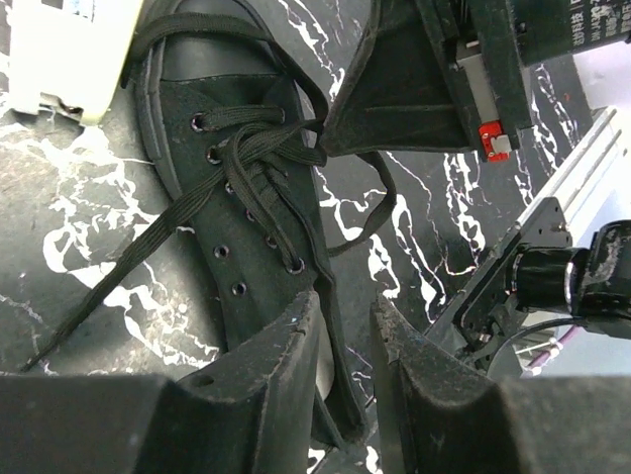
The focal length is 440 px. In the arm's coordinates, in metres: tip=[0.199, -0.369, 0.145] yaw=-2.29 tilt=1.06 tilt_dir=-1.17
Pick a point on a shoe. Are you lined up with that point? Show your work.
Shoe: pixel (224, 126)
Where the gripper would land, going straight down: (239, 285)
Error right in the picture ~ -0.010 m
Error up in the picture ~ 0.076 m
Picture right, in the arm's axes = (cos(yaw), sin(yaw)) = (cos(-2.29), sin(-2.29)) = (-0.659, -0.752)
Picture up, in the arm's axes = (-sin(yaw), cos(yaw)) = (0.752, -0.659)
Move = error right * picture right + error up * picture up = -0.010 * (-0.659, -0.752) + 0.076 * (0.752, -0.659) = (0.064, -0.043) m
Goal = tip + move = (0.199, -0.369) + (0.064, -0.043) = (0.263, -0.412) m
Distance to move = sqrt(0.064**2 + (-0.043)**2) = 0.077 m
Lined up (within 0.02 m)? 0.077 >= 0.02, so no
